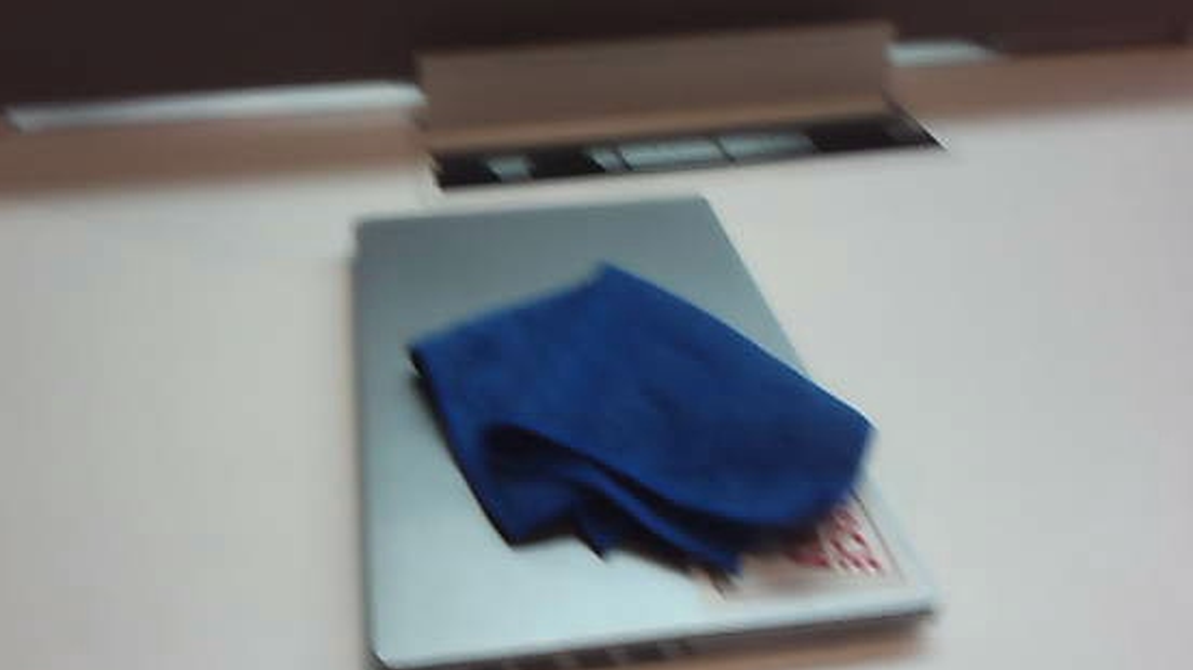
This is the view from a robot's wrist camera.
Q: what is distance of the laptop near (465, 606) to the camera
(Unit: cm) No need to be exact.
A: ~39 cm.
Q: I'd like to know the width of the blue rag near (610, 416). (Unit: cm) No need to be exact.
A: ~16 cm.
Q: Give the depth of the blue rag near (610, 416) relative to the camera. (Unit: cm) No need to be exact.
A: ~43 cm.
